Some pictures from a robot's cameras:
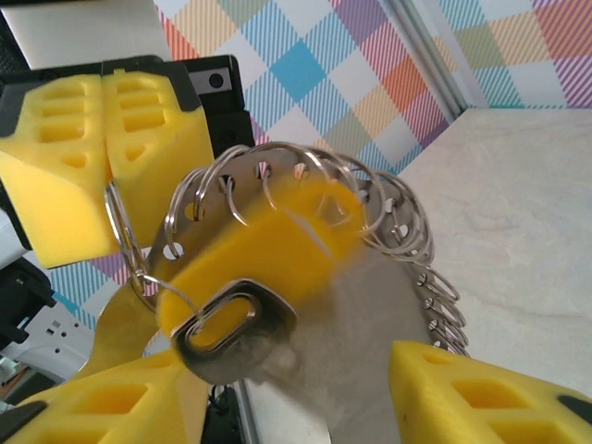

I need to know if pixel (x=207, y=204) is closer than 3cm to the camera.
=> Nope.
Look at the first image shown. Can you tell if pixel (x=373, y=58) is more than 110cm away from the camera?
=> Nope.
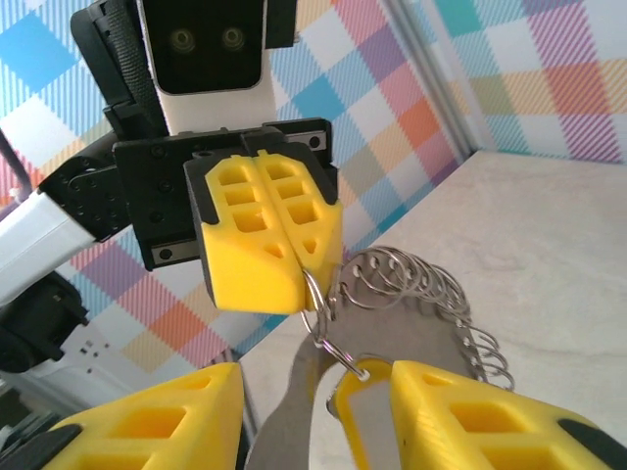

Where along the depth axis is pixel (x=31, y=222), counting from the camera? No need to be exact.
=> Estimated at 30cm.
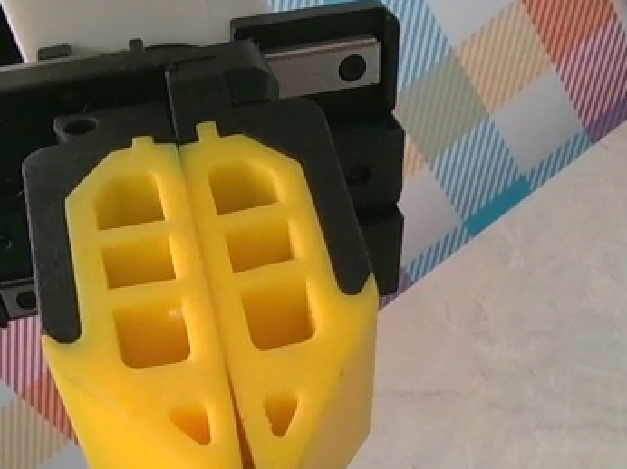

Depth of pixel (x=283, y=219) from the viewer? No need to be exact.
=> Roughly 11cm.
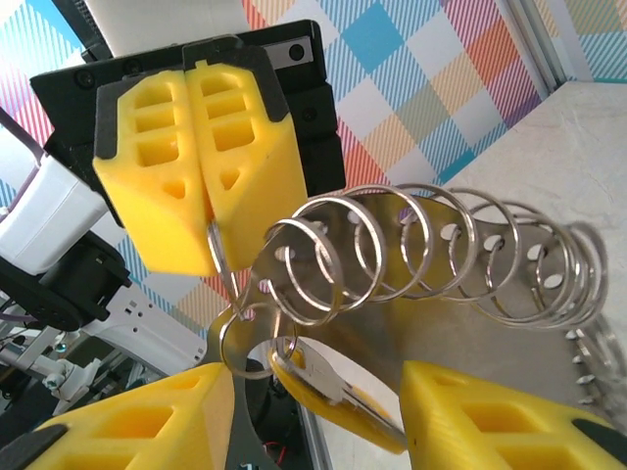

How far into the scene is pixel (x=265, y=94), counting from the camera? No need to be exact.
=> 10cm from the camera.
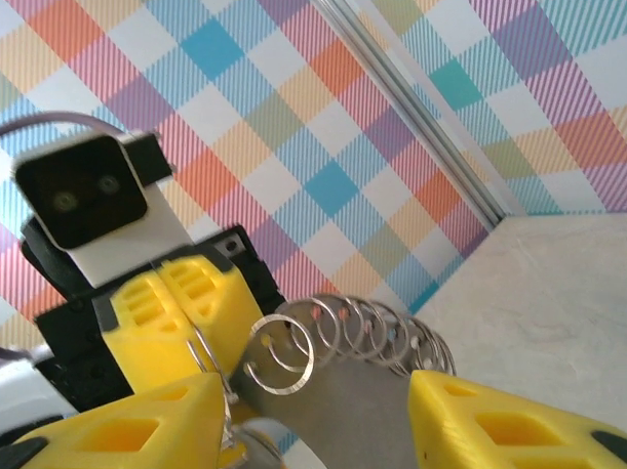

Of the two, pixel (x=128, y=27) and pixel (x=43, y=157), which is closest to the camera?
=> Pixel (x=43, y=157), I think.
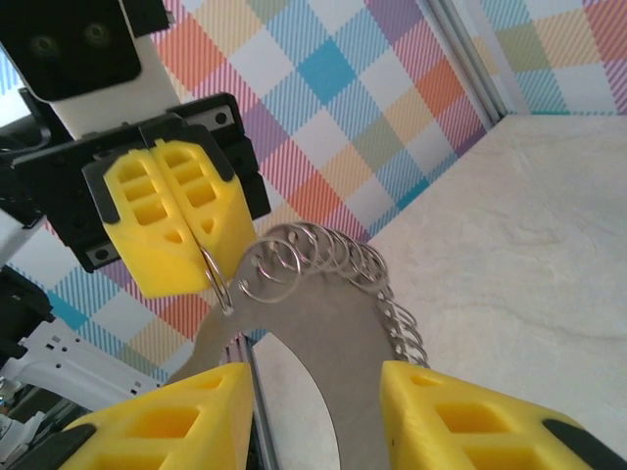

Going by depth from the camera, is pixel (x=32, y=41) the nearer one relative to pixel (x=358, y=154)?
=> Yep.
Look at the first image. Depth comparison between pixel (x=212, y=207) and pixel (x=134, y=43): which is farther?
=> The more distant is pixel (x=134, y=43).
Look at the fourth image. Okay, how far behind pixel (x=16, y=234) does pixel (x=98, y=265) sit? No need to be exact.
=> Pixel (x=98, y=265) sits 8cm further back.
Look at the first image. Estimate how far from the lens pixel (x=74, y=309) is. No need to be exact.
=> Roughly 74cm from the viewpoint.
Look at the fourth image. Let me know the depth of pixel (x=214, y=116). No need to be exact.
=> Roughly 10cm from the viewpoint.
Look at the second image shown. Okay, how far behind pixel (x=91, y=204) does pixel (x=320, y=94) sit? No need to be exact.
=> Depth difference is 51cm.
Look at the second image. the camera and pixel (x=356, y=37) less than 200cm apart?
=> Yep.
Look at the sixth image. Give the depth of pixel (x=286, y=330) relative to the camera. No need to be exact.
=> Looks like 13cm.
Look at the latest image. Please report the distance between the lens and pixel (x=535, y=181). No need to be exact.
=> Depth: 59cm.
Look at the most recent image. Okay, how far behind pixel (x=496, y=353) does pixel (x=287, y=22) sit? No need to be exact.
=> Close to 25cm.
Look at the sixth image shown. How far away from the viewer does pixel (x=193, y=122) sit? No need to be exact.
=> That's 19cm.
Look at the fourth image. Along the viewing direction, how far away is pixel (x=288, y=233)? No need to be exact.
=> Somewhere near 9cm.
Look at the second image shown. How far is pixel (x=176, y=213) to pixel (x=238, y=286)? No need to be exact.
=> Straight line: 6cm.
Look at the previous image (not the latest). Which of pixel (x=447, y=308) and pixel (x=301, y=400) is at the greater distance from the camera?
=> The farther one is pixel (x=447, y=308).
